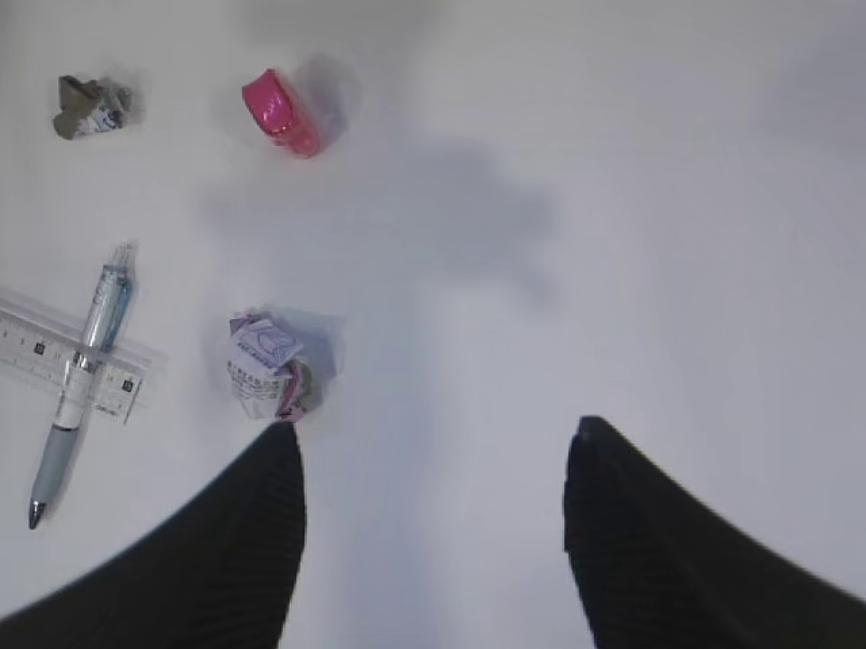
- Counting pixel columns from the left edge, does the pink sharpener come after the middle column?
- No
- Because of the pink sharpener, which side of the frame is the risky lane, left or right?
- Left
